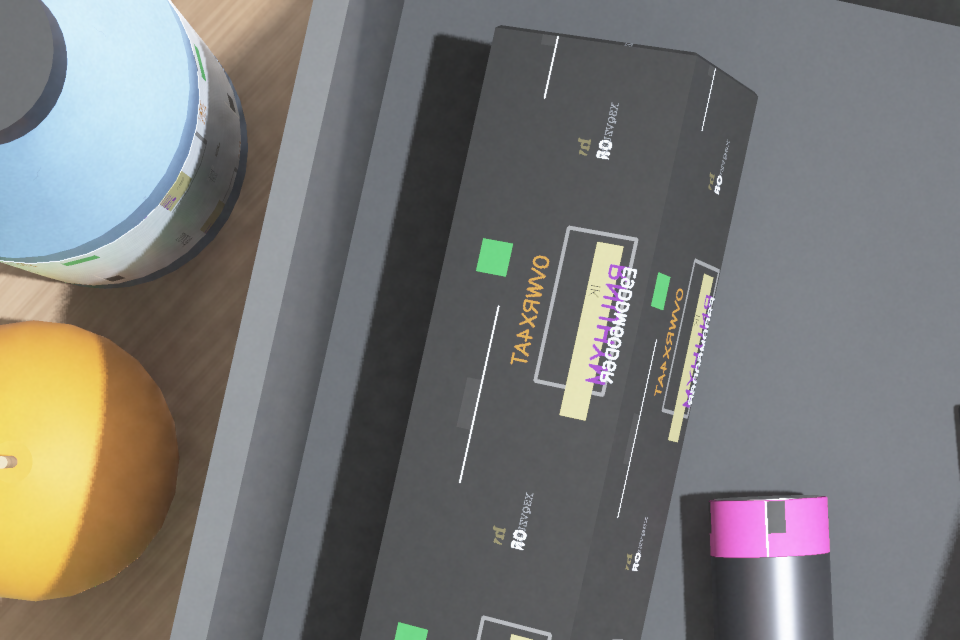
what depth is the spot at (x=474, y=104) at
1. 56 cm
2. 93 cm
-> 1. 56 cm
Estimate depth: the spot at (x=817, y=569).
1. 84 cm
2. 33 cm
3. 134 cm
4. 53 cm
-> 4. 53 cm
distance from camera to the spot at (x=839, y=306)?
1. 35 cm
2. 55 cm
-> 2. 55 cm
Say the depth of the spot at (x=219, y=216).
1. 88 cm
2. 55 cm
3. 142 cm
-> 2. 55 cm
How far away does the spot at (x=5, y=634) sit from the point where this was shot?
1. 120 cm
2. 56 cm
3. 26 cm
-> 2. 56 cm
